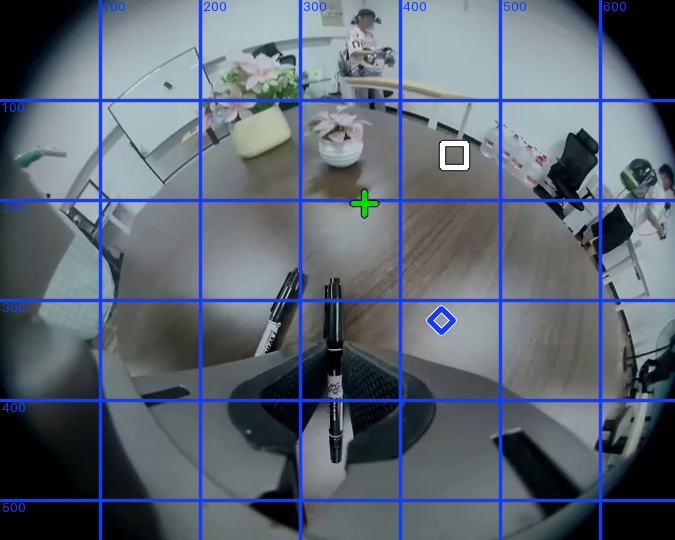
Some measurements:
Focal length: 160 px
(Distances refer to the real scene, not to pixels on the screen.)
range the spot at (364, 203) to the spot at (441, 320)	14.6cm
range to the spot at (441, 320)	11.7cm
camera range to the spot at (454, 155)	21.8cm
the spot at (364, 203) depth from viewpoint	17.8cm
